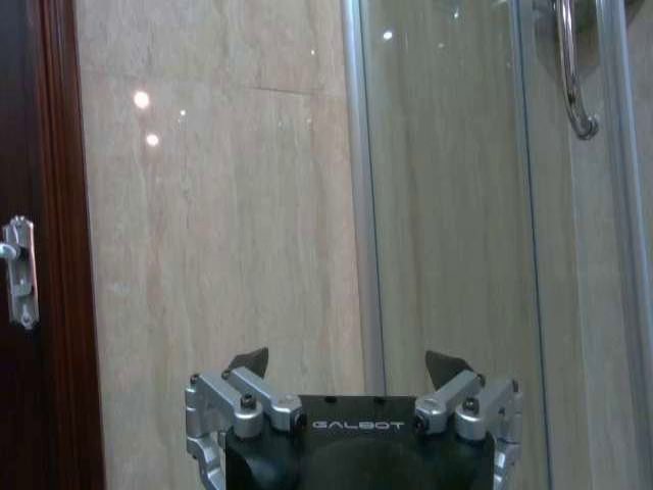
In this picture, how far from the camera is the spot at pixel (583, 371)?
40.4 cm
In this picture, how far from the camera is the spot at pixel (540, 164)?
44.4 cm
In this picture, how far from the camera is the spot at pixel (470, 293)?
56.0 cm
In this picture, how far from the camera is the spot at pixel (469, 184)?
55.3 cm
